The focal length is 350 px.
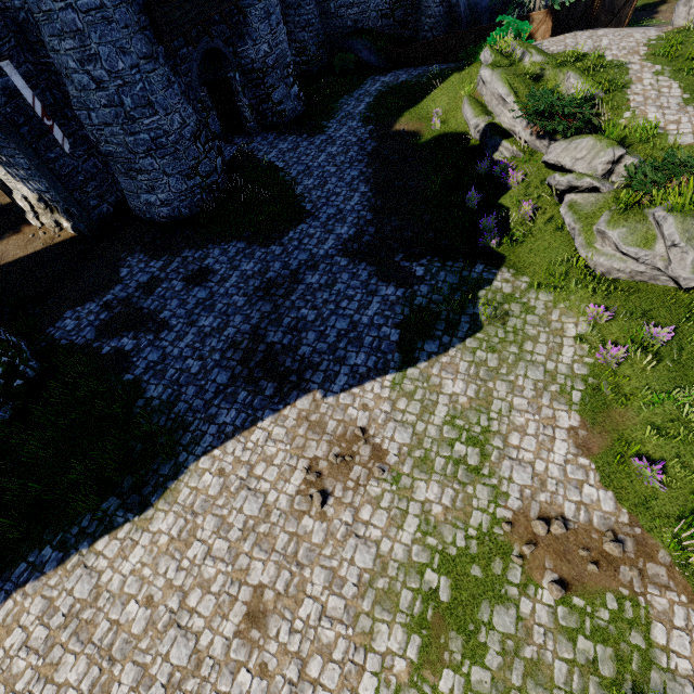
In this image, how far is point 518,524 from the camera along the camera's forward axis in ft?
24.1

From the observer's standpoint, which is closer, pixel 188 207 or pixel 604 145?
pixel 604 145

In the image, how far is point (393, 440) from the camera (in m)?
8.56

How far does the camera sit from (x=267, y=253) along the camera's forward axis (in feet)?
44.3

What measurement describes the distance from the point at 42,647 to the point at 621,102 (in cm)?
2259

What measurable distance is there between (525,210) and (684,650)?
11833 millimetres

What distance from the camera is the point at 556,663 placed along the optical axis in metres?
6.12

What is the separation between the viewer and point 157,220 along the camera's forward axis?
15.4 meters

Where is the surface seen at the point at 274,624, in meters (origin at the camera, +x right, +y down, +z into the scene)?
(-1.42, 5.44, 6.81)

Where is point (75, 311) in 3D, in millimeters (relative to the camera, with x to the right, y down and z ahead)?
(-10024, -1300, 12805)

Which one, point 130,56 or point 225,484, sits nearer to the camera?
point 225,484

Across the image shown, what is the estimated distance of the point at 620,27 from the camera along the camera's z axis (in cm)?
2056

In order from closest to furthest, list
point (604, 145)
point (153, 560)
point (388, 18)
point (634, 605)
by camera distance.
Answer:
point (634, 605) < point (153, 560) < point (604, 145) < point (388, 18)

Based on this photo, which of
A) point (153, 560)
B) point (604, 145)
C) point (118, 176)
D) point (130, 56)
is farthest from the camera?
point (118, 176)

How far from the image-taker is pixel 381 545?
24.2 ft

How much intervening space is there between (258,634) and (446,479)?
193 inches

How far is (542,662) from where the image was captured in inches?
242

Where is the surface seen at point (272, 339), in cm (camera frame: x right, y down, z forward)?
(-231, -22, 1079)

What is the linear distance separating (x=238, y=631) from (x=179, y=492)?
3.29 m

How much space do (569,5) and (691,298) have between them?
63.7ft

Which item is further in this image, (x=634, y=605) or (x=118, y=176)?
(x=118, y=176)

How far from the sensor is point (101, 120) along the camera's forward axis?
41.0 ft

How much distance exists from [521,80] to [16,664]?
74.0 feet
